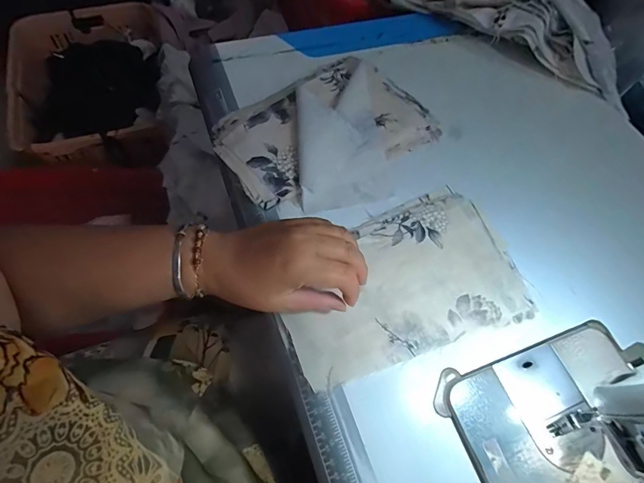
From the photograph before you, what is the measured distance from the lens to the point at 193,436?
0.29 metres

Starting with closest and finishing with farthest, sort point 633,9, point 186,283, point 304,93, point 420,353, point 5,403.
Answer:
1. point 5,403
2. point 186,283
3. point 420,353
4. point 304,93
5. point 633,9

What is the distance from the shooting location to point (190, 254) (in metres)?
0.30

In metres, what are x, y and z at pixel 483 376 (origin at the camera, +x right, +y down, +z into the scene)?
(0.144, 0.121, 0.334)

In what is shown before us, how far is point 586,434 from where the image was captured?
1.030ft

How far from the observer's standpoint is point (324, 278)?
29.0 cm

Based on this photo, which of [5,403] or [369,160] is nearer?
[5,403]

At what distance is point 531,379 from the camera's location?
1.098 feet

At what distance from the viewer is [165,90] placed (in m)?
0.90

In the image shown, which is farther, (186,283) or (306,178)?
(306,178)

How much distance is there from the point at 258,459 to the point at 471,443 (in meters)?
0.18

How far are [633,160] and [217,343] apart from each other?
0.61 meters

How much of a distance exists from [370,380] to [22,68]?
54.48 inches

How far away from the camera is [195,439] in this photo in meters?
0.29

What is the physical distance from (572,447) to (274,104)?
0.46m

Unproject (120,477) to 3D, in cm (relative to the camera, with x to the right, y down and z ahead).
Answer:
(-9.6, 11.3, 17.8)

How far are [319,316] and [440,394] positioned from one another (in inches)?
4.91

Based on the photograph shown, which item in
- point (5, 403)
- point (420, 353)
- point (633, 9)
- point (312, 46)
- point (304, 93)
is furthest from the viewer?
point (633, 9)

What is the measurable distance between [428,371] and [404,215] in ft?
0.53

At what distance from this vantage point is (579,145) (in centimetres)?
54.9

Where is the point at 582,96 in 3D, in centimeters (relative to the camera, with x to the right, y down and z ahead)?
(37.0, -20.6, 53.1)

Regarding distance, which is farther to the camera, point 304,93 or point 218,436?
point 304,93

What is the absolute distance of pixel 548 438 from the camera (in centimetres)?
31.3
